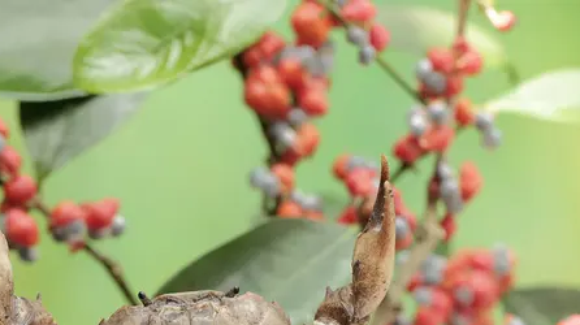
Estimate the true distance between the green leaf at <277, 265> and the berry cluster at <9, 180>.
approx. 6.4 cm

